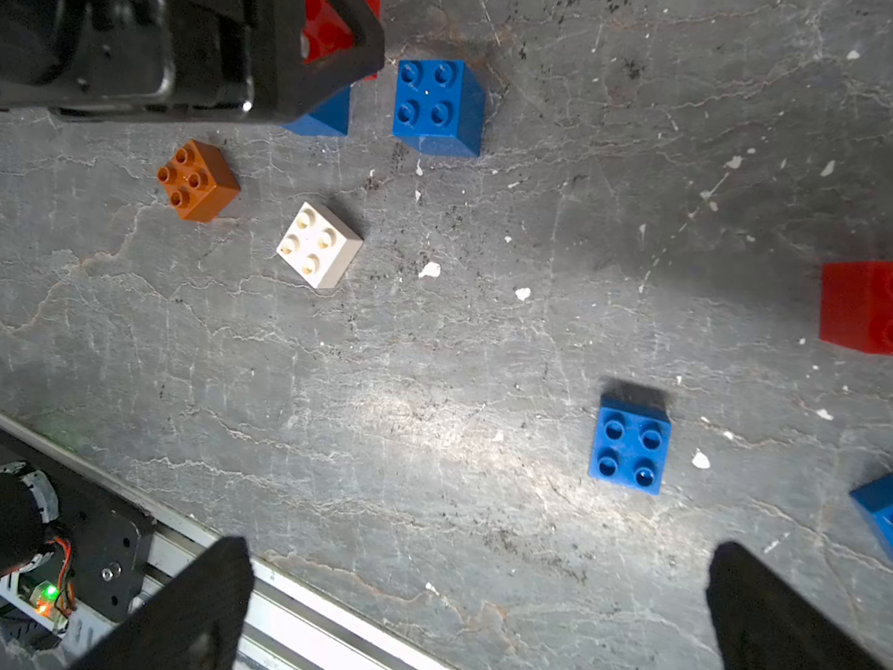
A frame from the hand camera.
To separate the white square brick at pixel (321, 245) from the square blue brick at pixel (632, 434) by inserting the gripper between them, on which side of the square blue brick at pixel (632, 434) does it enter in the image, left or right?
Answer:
left
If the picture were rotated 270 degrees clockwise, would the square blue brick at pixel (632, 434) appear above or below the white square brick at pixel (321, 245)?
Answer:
above
